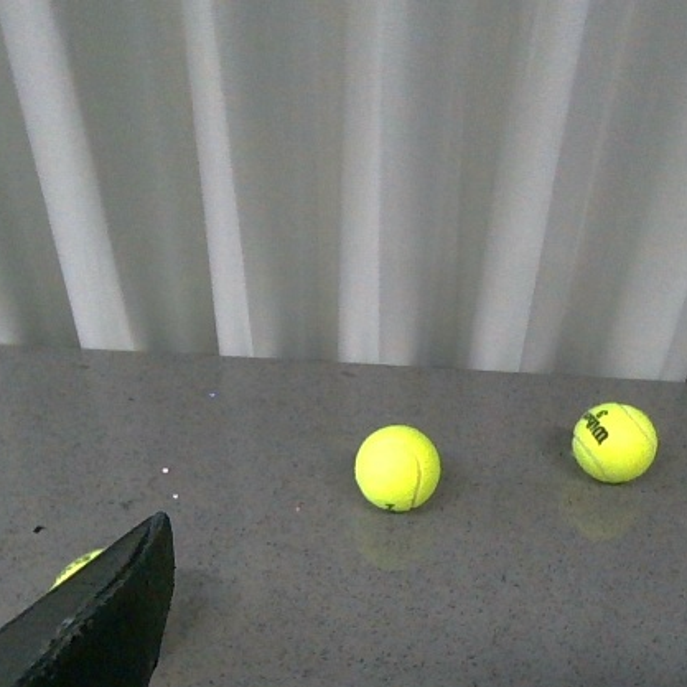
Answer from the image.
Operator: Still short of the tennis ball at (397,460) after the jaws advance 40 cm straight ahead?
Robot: No
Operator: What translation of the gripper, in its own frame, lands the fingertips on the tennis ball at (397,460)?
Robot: Right by 0.8 cm, down by 21.5 cm, forward by 33.2 cm
